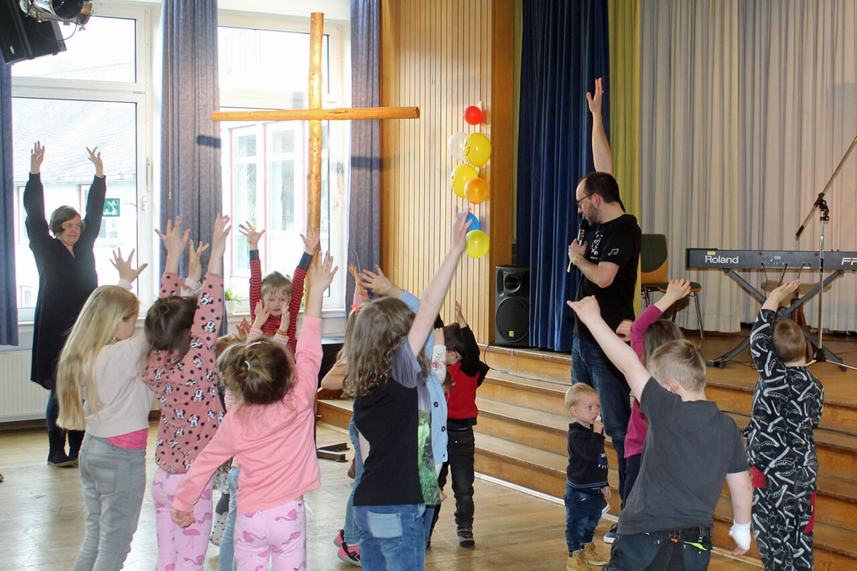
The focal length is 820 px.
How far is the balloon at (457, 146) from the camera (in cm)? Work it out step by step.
Edges: (458, 132), (458, 160)
True size ≈ 21.7 cm
Size in pixels = 160 - 132 = 28 px
Distance = focal length × true size / size in pixels = 820 × 21.7 / 28 = 635.5 cm
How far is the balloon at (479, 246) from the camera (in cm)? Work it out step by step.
Edges: (477, 229), (477, 258)
True size ≈ 20.1 cm
Size in pixels = 258 - 229 = 29 px
Distance = focal length × true size / size in pixels = 820 × 20.1 / 29 = 568.3 cm
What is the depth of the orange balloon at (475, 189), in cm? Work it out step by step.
Edges: (476, 177), (476, 204)
True size ≈ 20.1 cm
Size in pixels = 204 - 177 = 27 px
Distance = focal length × true size / size in pixels = 820 × 20.1 / 27 = 610.4 cm
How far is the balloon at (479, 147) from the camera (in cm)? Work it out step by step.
Edges: (477, 132), (477, 167)
True size ≈ 26.0 cm
Size in pixels = 167 - 132 = 35 px
Distance = focal length × true size / size in pixels = 820 × 26.0 / 35 = 609.1 cm
